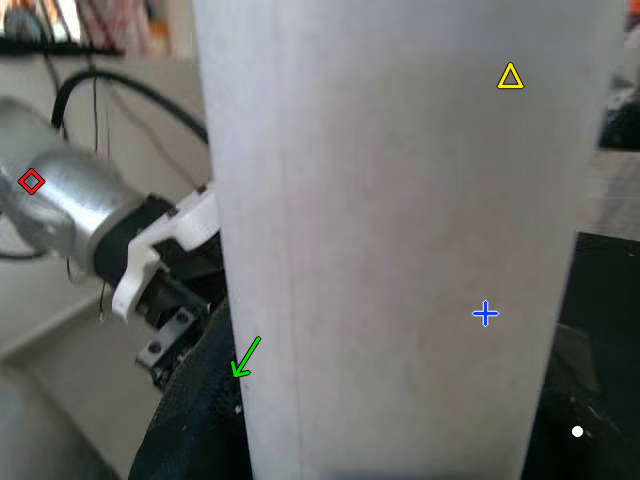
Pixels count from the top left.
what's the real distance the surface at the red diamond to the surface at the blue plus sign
24.8 cm
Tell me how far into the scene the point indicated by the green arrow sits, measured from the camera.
6.5 cm
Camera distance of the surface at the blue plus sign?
5.0 cm
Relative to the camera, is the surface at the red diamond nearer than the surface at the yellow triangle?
no
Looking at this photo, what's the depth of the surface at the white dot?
6.1 cm
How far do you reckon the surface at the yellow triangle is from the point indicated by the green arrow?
5.6 cm
